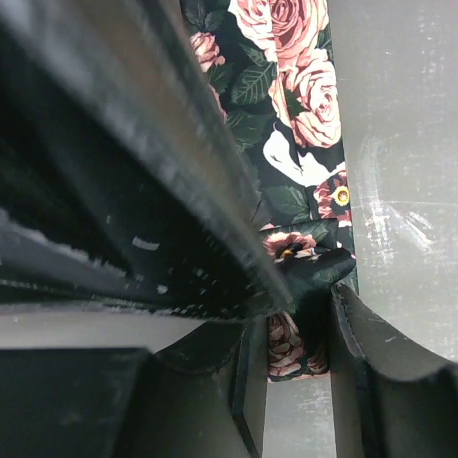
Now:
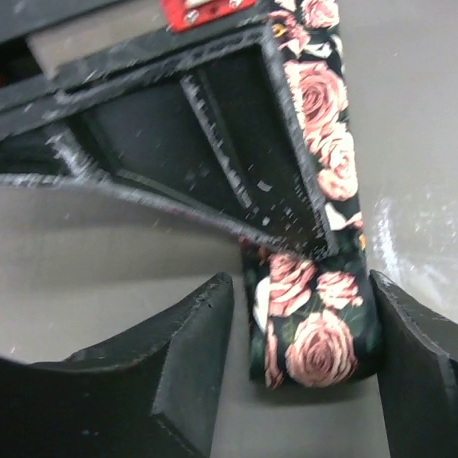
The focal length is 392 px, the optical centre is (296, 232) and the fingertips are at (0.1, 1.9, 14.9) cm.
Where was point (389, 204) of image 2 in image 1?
[376, 146]
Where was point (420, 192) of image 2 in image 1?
[411, 130]
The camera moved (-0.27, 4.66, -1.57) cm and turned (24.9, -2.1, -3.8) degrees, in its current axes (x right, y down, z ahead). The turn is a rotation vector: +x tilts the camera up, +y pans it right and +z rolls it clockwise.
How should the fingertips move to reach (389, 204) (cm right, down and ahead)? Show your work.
Match in image 1: (376, 146)
Lens distortion: small
Without the rotation = (376, 146) rotated by (-24.9, 2.1, 3.8) degrees = (391, 325)
Disparity in y = 325 - 204 = 121 px
Pixels from centre = 325 - 232 = 93 px
Depth = (focal length * move down - pixels from centre * move ahead) / disparity = (392 * 4.66 - 93 * (-1.57)) / 121 = (1826.72 - (-146.01)) / 121 = 1972.73 / 121 = 16.3 cm
Right of the camera = (x - centre x) * depth / focal length = (389 - 296) * 16.3 / 392 = 3.9 cm
Down from the camera = (y - centre y) * depth / focal length = (204 - 232) * 16.3 / 392 = -1.2 cm
Offset = (right, down, depth) - fingertips = (3.9, -1.2, 16.3) - (0.1, 1.9, 14.9) = (3.8, -3.1, 1.4) cm
Would closing now pinch that exact spot? no
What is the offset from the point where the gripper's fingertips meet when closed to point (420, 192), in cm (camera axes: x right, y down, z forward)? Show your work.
Match in image 1: (411, 130)
Lens distortion: small
Without the rotation = (411, 130) rotated by (-24.9, 2.1, 3.8) degrees = (426, 311)
Disparity in y = 311 - 192 = 119 px
Pixels from centre = 311 - 232 = 79 px
Depth = (focal length * move down - pixels from centre * move ahead) / disparity = (392 * 4.66 - 79 * (-1.57)) / 119 = (1826.72 - (-124.03)) / 119 = 1950.75 / 119 = 16.4 cm
Right of the camera = (x - centre x) * depth / focal length = (420 - 296) * 16.4 / 392 = 5.2 cm
Down from the camera = (y - centre y) * depth / focal length = (192 - 232) * 16.4 / 392 = -1.7 cm
Offset = (right, down, depth) - fingertips = (5.2, -1.7, 16.4) - (0.1, 1.9, 14.9) = (5.1, -3.6, 1.5) cm
Would closing now pinch that exact spot? no
